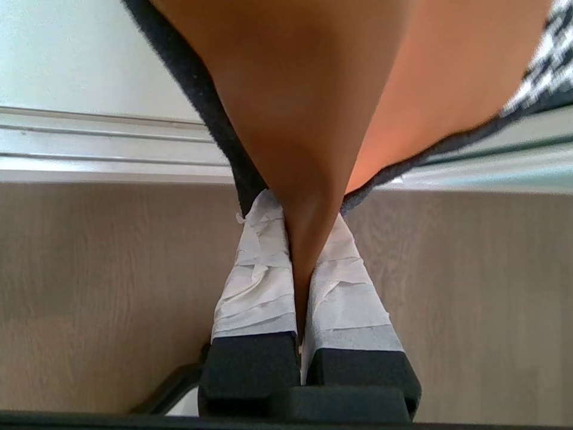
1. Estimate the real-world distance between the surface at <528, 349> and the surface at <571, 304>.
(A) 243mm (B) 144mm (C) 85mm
(A)
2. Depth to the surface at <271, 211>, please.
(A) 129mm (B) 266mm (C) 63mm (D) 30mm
(A)
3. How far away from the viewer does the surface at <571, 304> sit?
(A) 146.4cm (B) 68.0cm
(A)
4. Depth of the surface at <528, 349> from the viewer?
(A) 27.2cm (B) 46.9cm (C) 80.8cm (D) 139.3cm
(D)
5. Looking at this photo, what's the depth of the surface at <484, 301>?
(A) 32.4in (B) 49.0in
(B)
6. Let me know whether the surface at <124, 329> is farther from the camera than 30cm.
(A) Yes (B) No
(A)
